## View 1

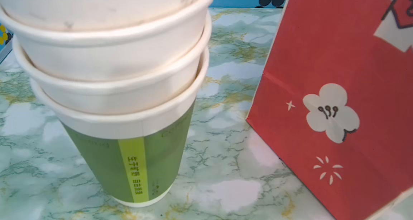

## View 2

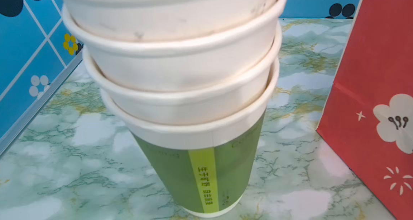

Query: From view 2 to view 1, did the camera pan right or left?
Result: right
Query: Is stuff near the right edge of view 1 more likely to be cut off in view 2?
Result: yes
